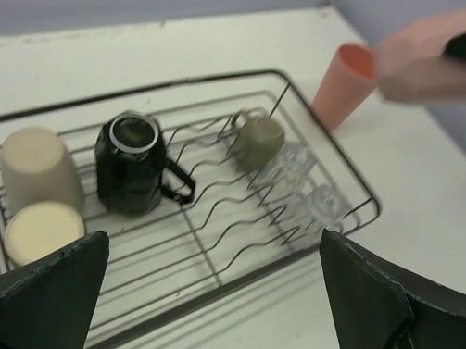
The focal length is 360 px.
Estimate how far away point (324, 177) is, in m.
0.583
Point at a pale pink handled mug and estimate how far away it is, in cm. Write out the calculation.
Position in the image: (349, 81)
Endpoints: (324, 76), (366, 97)
Apparent size = sqrt((366 - 324)^2 + (97 - 76)^2) = 47 px
True size ≈ 7.3 cm
Depth = focal length * true size / apparent size = 360 * 7.3 / 47 = 55.9 cm
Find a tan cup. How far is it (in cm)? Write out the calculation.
Position in the image: (38, 171)
Endpoints: (42, 128), (42, 200)
Apparent size = 200 - 128 = 72 px
True size ≈ 6.8 cm
Depth = focal length * true size / apparent size = 360 * 6.8 / 72 = 34.0 cm
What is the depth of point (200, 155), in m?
0.537
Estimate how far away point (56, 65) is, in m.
0.555
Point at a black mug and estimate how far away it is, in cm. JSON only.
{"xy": [133, 160], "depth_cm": 34.9}
